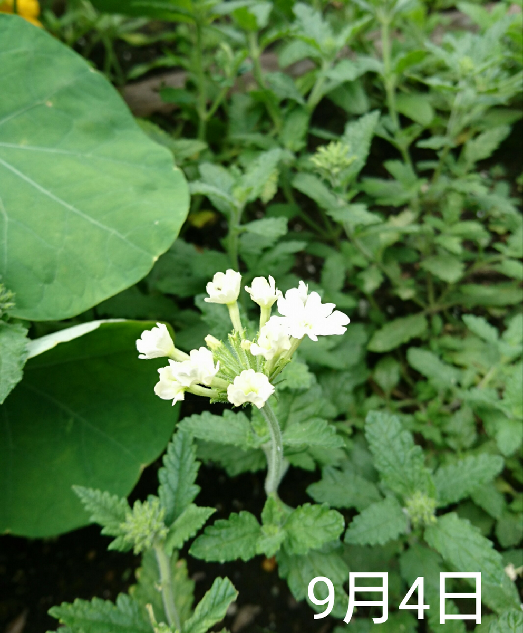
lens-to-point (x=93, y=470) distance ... 23.4 centimetres.
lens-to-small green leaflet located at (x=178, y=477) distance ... 20.1 centimetres.
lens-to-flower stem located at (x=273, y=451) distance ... 18.8 centimetres.
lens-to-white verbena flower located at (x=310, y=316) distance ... 16.2 centimetres.
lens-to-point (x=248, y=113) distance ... 30.8 centimetres.
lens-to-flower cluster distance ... 16.8 centimetres.
